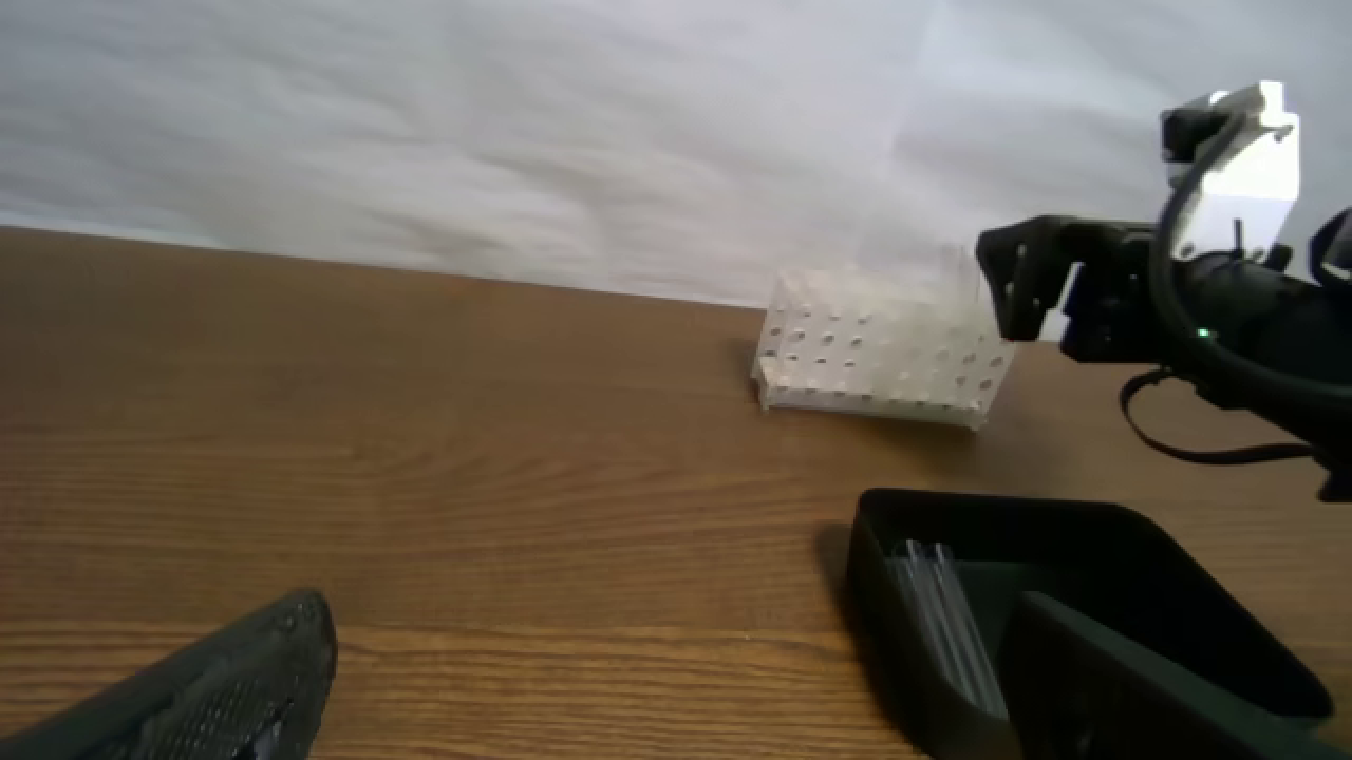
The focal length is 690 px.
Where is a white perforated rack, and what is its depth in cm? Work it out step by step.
Position in the image: (879, 347)
Edges: (763, 329), (1013, 354)
Apparent span = sqrt((1013 - 763)**2 + (354 - 329)**2) = 251 px
Physical span ~ 18.5 cm
Depth = focal length * physical span / apparent span = 690 * 18.5 / 251 = 50.9 cm
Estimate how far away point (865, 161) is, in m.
0.608
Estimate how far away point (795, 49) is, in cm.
55.6
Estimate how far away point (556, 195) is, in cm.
59.5
